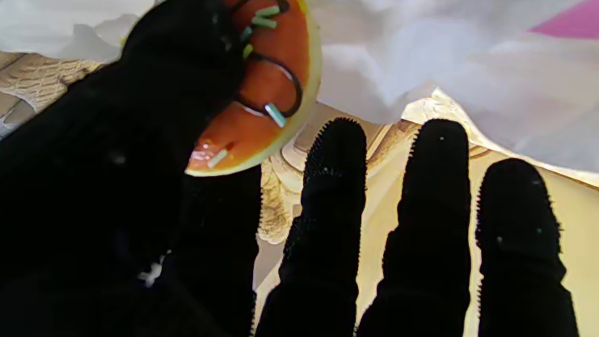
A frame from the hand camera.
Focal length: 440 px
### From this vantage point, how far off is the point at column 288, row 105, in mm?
100 mm.

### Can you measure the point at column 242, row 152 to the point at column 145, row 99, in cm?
4 cm.

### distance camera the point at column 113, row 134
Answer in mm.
61 mm.

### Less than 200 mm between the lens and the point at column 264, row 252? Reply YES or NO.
NO.

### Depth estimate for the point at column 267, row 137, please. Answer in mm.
102 mm.

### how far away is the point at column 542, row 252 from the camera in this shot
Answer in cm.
11 cm.

